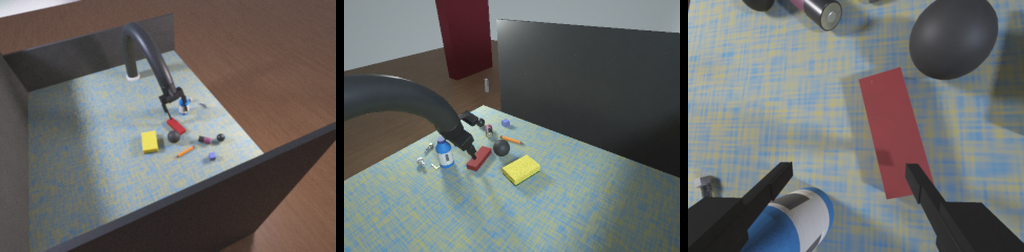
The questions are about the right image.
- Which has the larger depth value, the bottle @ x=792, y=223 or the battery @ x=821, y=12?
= battery
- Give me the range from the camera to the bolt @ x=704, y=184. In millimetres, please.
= 210
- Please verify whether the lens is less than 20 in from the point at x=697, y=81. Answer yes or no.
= Yes.
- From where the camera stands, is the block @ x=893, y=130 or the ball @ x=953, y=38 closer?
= ball
